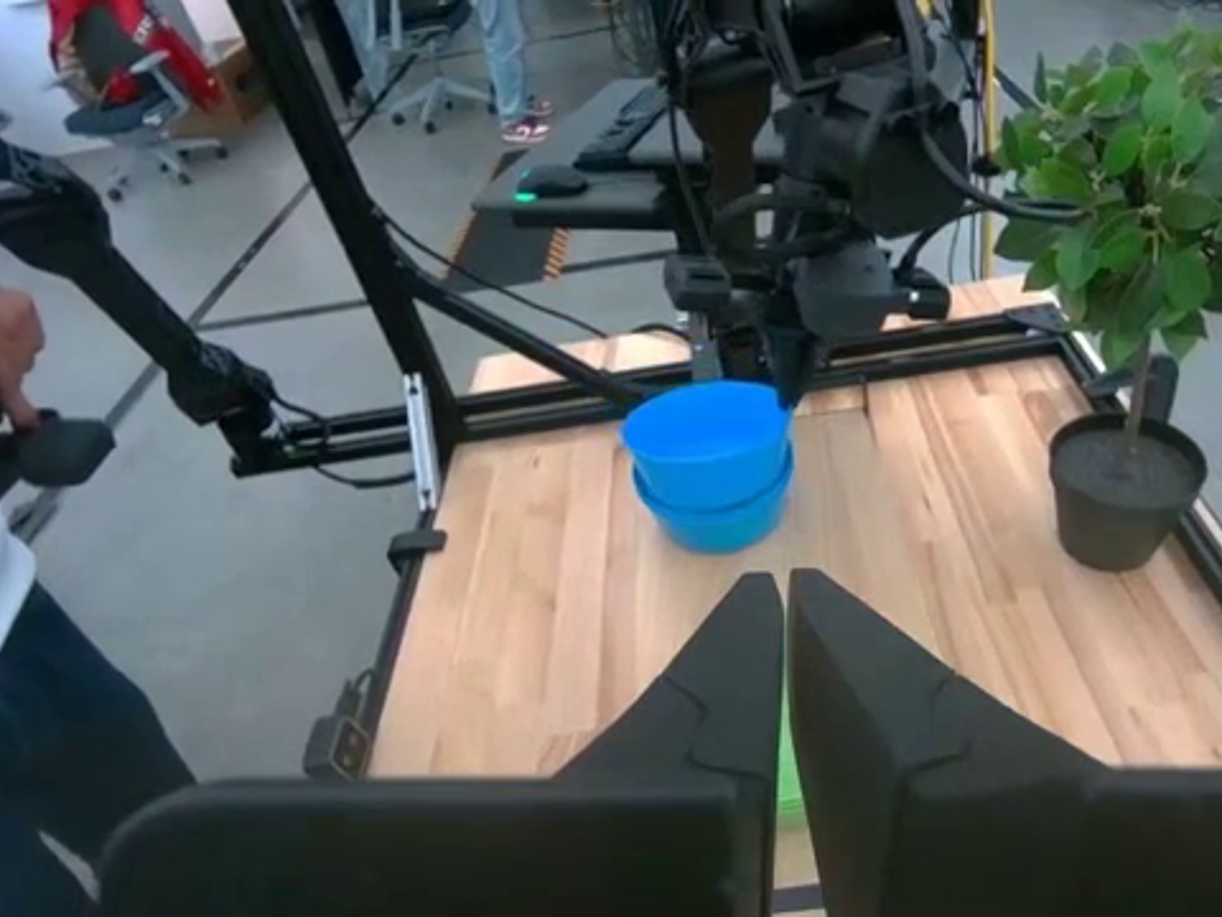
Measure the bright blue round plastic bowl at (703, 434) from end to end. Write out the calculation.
Actual size ≈ 11.9 cm
Edge pixels: (627, 447), (787, 447)
Apparent size = 787 - 627 = 160 px
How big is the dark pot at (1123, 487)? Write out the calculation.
Actual size ≈ 11.1 cm
Edge pixels: (1127, 439), (1127, 569)
Apparent size = 569 - 439 = 130 px
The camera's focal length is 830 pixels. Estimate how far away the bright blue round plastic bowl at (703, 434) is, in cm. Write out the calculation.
Distance from the camera = focal length · actual size / apparent size = 830 · 11.9 / 160 = 61.7 cm
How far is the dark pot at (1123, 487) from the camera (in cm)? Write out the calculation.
Distance from the camera = focal length · actual size / apparent size = 830 · 11.1 / 130 = 70.9 cm
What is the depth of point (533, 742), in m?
0.680
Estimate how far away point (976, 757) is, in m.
0.061
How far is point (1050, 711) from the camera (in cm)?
63.3
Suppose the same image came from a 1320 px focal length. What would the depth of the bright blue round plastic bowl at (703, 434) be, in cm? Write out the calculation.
Distance from the camera = focal length · actual size / apparent size = 1320 · 11.9 / 160 = 98.2 cm
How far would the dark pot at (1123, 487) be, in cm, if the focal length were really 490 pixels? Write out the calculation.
Distance from the camera = focal length · actual size / apparent size = 490 · 11.1 / 130 = 41.8 cm
